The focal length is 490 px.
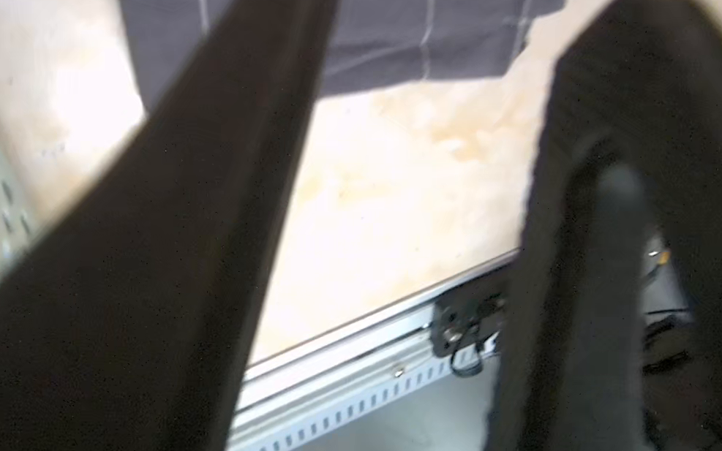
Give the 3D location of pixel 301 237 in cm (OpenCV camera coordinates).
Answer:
(-4.1, 0.7, 32.2)

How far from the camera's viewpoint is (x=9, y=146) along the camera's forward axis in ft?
0.61

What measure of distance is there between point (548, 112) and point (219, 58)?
0.193ft

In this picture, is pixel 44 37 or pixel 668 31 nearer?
pixel 668 31

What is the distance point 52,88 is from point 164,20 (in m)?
0.05

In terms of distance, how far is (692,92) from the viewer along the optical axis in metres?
0.07

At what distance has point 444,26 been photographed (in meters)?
0.28

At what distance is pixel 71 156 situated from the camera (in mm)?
203

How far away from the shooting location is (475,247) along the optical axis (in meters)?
0.42

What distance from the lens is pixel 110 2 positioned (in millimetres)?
174

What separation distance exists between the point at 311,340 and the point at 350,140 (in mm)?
171

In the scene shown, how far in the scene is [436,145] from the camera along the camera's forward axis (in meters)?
0.33

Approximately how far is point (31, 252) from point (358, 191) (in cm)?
27.7

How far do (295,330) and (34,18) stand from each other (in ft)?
0.88

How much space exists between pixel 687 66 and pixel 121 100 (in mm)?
196

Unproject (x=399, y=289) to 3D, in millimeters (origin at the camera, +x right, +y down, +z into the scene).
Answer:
(27, 47, 408)

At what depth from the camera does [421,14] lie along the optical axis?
264 millimetres

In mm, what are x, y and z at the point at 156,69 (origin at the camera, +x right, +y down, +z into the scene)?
(-89, -64, 198)

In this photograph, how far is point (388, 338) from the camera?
0.43 m
